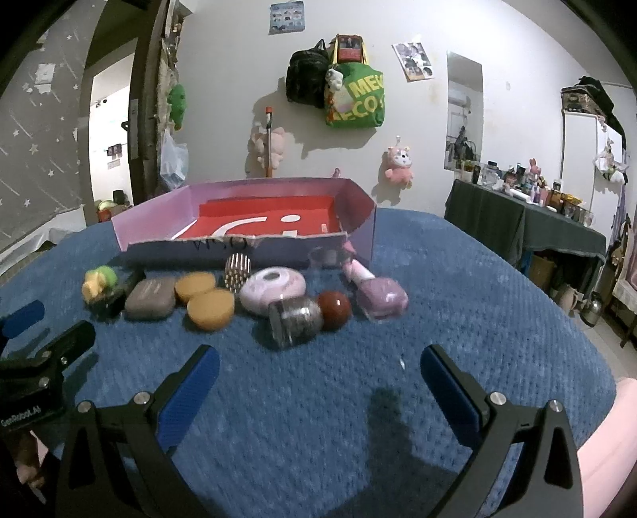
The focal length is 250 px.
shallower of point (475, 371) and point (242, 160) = Point (475, 371).
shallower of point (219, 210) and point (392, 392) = Point (392, 392).
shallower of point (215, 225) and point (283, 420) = Point (283, 420).
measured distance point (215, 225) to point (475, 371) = 15.8 inches.
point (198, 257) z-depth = 9.3 inches.
